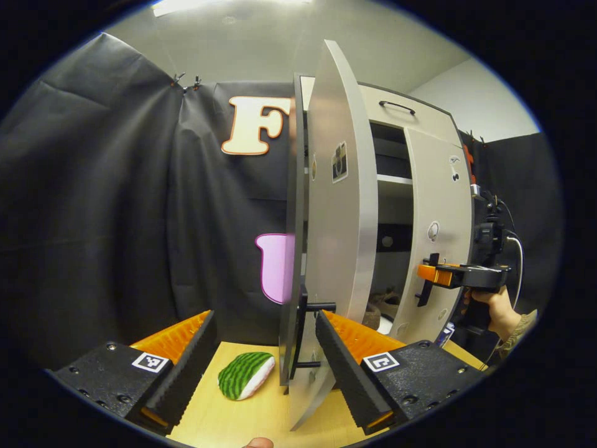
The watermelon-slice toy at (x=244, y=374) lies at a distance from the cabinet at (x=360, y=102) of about 71.0 centimetres.
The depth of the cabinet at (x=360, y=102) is 12.8 centimetres.
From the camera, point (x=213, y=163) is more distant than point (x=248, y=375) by 21.0 centimetres.
